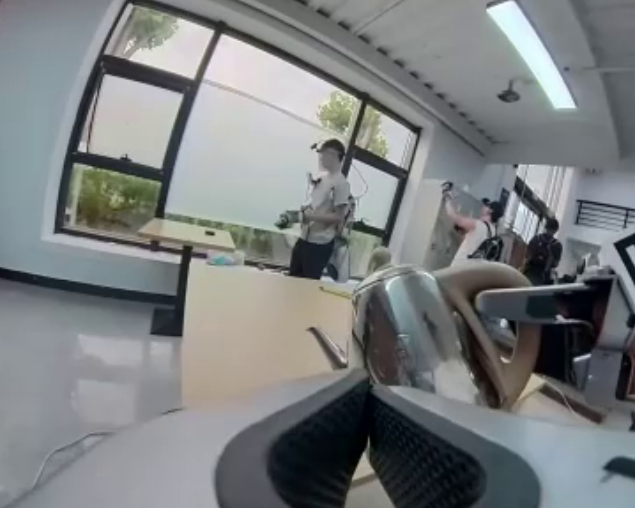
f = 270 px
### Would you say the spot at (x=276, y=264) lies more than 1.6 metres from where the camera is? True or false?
True

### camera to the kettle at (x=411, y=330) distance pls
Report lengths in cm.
19.8 centimetres

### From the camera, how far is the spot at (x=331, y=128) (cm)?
272.2 centimetres

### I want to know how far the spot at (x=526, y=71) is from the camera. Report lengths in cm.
161.5 centimetres

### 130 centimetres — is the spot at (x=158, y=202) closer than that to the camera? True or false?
False

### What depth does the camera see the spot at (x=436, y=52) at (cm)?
194.4 centimetres

